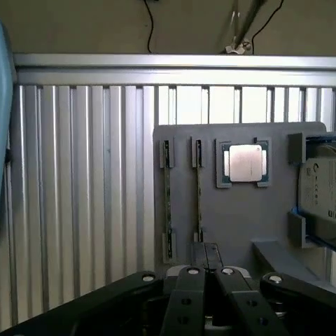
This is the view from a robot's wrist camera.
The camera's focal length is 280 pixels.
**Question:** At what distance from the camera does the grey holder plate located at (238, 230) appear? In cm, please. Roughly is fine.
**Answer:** Approximately 33 centimetres.

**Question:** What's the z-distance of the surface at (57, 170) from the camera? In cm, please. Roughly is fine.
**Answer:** Approximately 35 centimetres.

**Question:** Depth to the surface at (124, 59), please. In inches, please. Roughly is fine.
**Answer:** Approximately 13 inches.

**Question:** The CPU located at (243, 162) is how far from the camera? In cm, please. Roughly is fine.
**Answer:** Approximately 31 centimetres.

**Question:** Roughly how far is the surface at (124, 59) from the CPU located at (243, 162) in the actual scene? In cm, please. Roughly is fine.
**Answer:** Approximately 19 centimetres.

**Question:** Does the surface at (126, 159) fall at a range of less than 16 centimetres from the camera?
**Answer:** No.

